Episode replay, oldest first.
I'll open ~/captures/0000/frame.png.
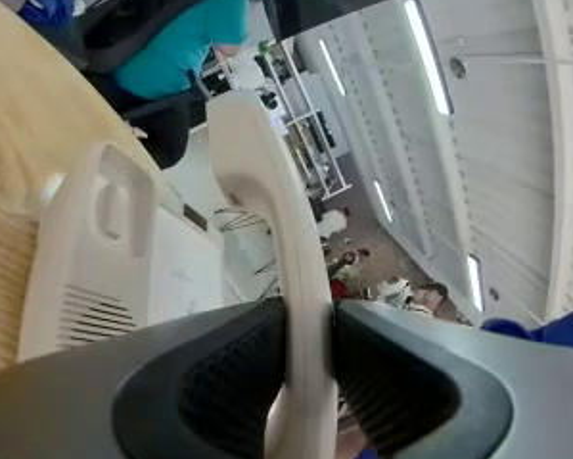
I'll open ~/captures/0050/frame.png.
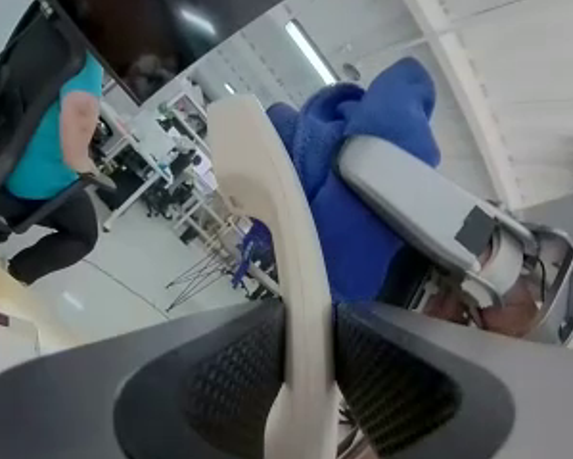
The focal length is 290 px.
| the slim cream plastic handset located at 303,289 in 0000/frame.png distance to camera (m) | 0.11 |
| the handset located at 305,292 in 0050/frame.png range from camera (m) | 0.11 |
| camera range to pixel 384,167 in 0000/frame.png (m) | 4.53 |
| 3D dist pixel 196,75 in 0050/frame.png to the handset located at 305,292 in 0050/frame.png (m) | 4.82 |
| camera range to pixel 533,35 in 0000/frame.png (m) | 1.38 |
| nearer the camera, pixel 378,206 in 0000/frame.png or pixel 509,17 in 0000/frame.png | pixel 509,17 in 0000/frame.png |
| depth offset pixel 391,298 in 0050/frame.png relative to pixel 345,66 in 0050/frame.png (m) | -2.05 |
